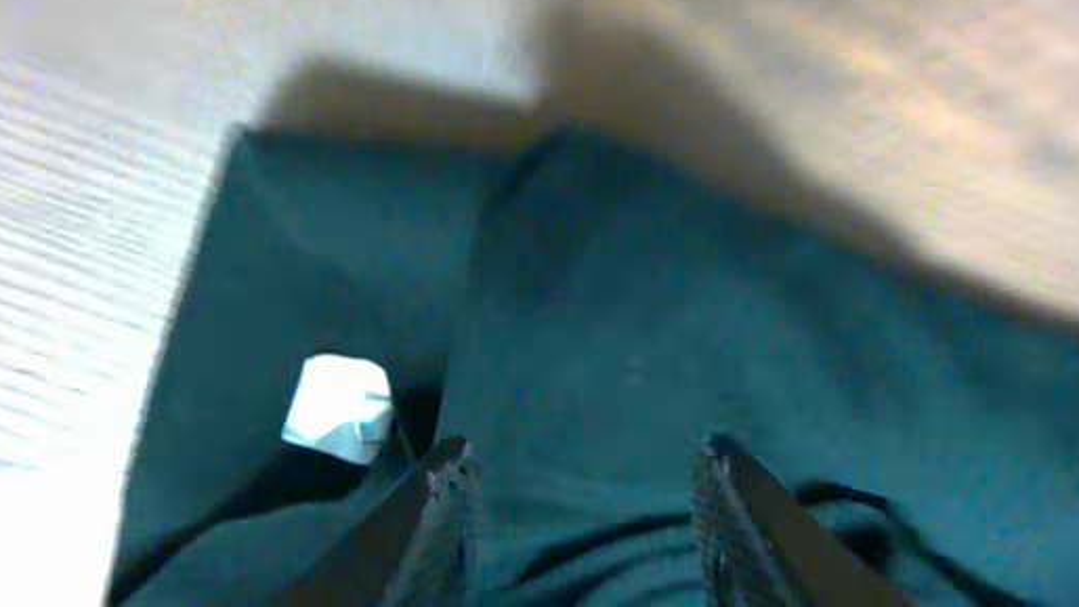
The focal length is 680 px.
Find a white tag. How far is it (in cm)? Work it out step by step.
Position in the image: (339, 421)
Endpoints: (297, 391), (391, 421)
Size in pixels = sqrt((391 - 297)**2 + (421 - 391)**2) = 99 px
True size ~ 2.8 cm
Distance = focal length * true size / size in pixels = 680 * 2.8 / 99 = 19.2 cm
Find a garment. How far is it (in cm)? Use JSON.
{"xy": [628, 320], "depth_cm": 15.2}
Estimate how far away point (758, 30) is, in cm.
18.3
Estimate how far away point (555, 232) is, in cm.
14.8
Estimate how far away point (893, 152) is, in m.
0.193
